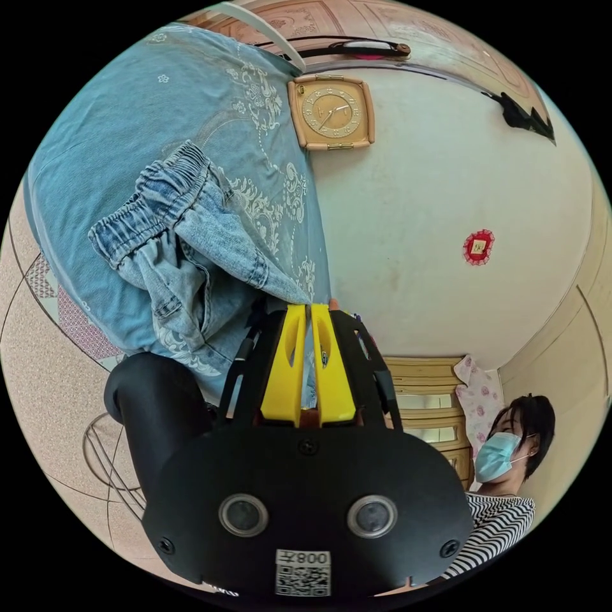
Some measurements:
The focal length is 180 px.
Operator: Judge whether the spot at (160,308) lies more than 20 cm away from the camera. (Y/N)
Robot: N
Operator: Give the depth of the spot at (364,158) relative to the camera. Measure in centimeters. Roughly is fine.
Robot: Its depth is about 68 cm.
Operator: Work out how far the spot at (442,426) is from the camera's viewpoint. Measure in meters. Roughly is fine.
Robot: Roughly 1.35 m from the viewpoint.
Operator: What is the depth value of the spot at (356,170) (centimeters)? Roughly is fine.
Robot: Somewhere near 74 cm.
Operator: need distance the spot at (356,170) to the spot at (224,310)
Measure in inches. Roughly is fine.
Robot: Straight line: 38 in.
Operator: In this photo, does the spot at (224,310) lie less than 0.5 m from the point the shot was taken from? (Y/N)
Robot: Y
